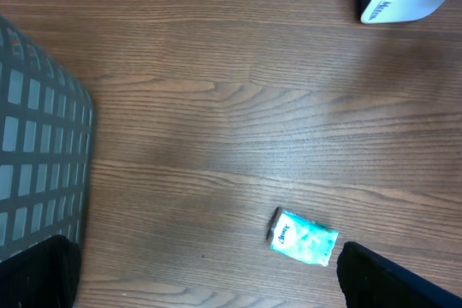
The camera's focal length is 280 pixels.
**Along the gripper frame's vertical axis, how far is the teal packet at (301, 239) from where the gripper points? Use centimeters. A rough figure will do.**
Down 17 cm.

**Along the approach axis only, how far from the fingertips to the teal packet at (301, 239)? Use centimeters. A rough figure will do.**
19 cm.

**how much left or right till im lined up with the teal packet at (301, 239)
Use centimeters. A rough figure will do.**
Right 12 cm.

